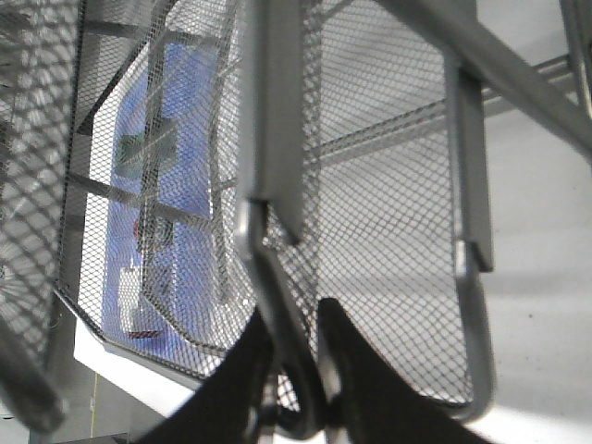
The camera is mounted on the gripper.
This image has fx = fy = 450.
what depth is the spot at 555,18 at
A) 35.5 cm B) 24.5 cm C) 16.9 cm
C
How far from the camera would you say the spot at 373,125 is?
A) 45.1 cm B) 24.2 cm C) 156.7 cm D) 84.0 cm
B
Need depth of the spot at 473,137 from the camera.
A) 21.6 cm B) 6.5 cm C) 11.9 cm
C
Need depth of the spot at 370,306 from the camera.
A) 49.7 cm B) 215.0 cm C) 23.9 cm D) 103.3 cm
C
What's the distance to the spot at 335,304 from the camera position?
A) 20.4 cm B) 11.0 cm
B
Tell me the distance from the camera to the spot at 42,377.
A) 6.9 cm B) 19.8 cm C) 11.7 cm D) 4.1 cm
A
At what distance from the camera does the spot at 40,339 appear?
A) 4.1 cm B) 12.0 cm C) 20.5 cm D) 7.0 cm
B
